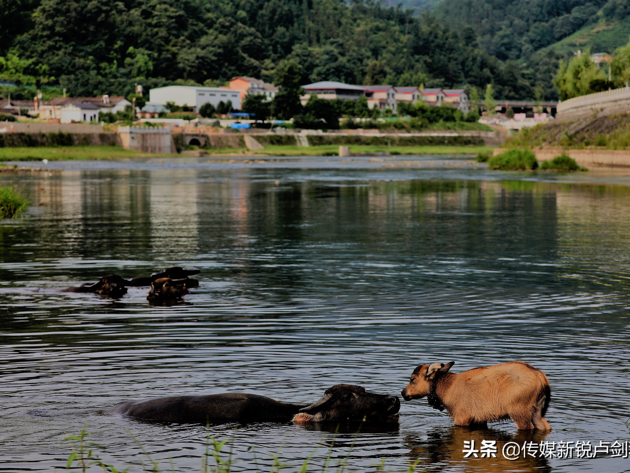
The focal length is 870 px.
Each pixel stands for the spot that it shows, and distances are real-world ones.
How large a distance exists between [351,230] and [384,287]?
12501 millimetres

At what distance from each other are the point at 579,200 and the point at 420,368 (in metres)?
37.1

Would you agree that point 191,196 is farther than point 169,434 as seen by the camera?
Yes

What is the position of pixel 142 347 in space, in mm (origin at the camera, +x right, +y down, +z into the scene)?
(-2479, 1597, 12491)

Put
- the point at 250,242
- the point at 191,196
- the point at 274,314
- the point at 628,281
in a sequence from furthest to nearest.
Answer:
the point at 191,196
the point at 250,242
the point at 628,281
the point at 274,314

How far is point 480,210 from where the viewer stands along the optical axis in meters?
39.0

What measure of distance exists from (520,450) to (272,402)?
8.37 ft

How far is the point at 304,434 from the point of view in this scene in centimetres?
860

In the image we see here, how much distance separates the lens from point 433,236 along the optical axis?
28619 millimetres

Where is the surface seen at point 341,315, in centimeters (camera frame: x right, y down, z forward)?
(47, 136, 1505)

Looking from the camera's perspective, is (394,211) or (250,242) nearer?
(250,242)

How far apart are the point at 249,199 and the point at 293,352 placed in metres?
36.1

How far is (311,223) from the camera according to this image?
33.7 m

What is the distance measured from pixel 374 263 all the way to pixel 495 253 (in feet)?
12.9

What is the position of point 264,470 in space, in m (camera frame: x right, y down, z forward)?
(-0.43, 2.02, 7.48)

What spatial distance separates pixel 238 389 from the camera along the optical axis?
998 centimetres

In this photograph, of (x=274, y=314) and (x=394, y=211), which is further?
(x=394, y=211)

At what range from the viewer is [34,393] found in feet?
32.6

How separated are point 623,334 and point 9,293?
1183 centimetres

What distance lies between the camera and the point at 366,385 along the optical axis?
10030mm

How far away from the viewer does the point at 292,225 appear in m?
32.7

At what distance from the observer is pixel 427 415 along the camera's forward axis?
927 cm

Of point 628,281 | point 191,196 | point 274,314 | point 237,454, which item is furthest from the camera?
point 191,196
